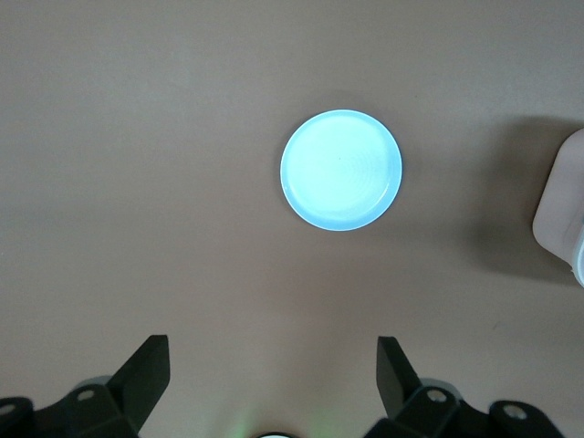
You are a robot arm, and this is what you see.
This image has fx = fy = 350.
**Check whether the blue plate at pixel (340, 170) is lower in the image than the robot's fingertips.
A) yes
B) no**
B

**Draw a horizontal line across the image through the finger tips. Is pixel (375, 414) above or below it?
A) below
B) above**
A

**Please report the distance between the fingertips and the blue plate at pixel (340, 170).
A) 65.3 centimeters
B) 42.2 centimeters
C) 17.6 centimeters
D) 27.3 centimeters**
B

